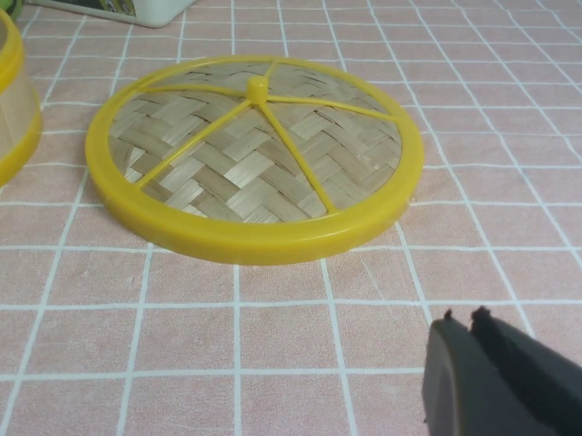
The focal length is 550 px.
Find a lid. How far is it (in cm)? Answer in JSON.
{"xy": [257, 144], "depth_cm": 33.0}
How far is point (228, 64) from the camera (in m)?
0.430
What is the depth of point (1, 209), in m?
0.331
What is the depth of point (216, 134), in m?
0.337
